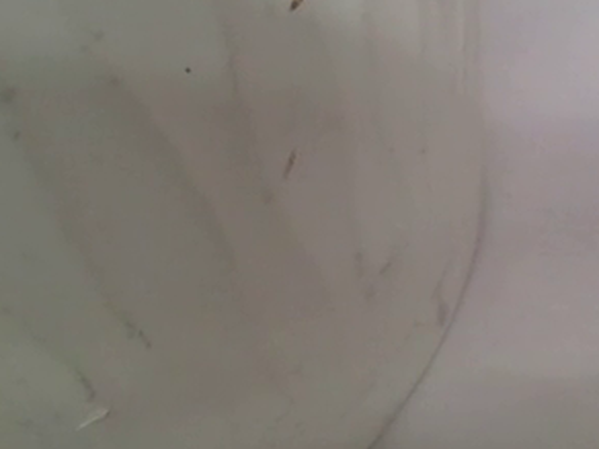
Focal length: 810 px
**Question:** Which one is deeper in the image, the spot at pixel <589, 152> or the spot at pixel <448, 415>?
**Answer:** The spot at pixel <589, 152>.

**Question:** what is distance of the spot at pixel <526, 119> to the camera
**Answer:** Roughly 0.202 m.

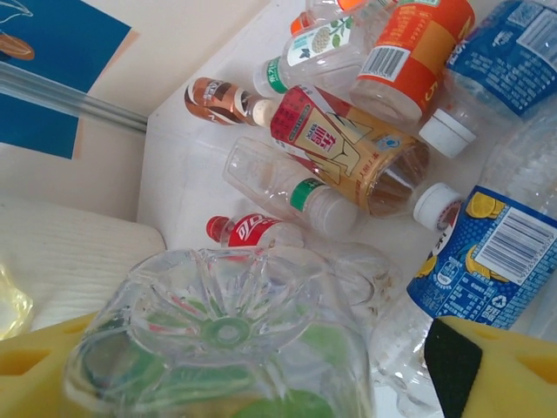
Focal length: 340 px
**Question:** Which one is deeper in the image, the spot at pixel <267, 165> or the spot at pixel <463, 349>?
**Answer:** The spot at pixel <267, 165>.

**Question:** what is distance of the spot at pixel <261, 216> to the camera
**Answer:** Roughly 0.348 m.

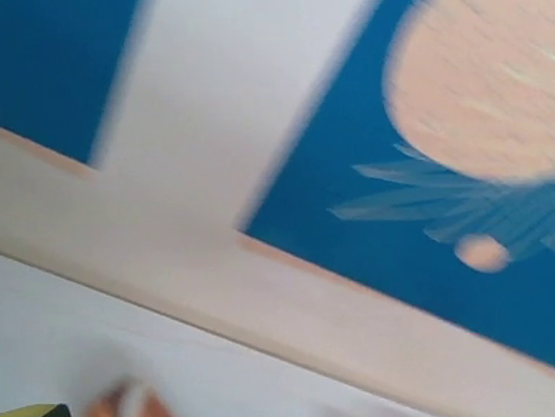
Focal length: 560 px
**Question:** Which one is deeper in the image, the spot at pixel <494, 197> or the spot at pixel <532, 392>?
**Answer:** The spot at pixel <532, 392>.

**Question:** what is distance of the spot at pixel <111, 284> to the camera
**Answer:** Roughly 0.545 m.

